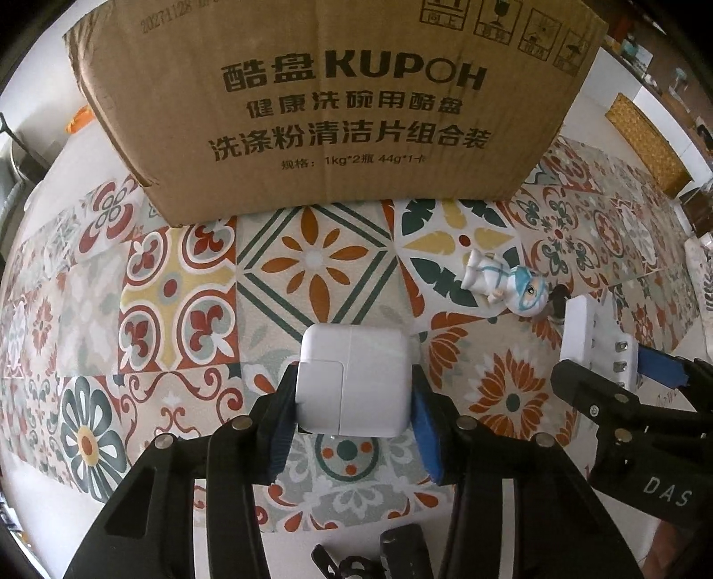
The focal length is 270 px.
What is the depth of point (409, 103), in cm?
9.0
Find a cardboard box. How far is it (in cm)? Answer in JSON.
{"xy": [231, 107], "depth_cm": 8.0}
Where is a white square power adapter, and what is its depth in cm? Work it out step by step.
Location: (355, 370)
Edge pixels: (297, 377), (410, 383)
Apparent span = √((410 − 297)² + (383 − 377)²) = 113 px
Actual span ≈ 4.2 cm
Distance = focal length × actual span ÷ apparent span = 270 × 4.2 ÷ 113 = 10.0 cm
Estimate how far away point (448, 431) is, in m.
0.07
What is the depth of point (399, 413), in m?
0.09
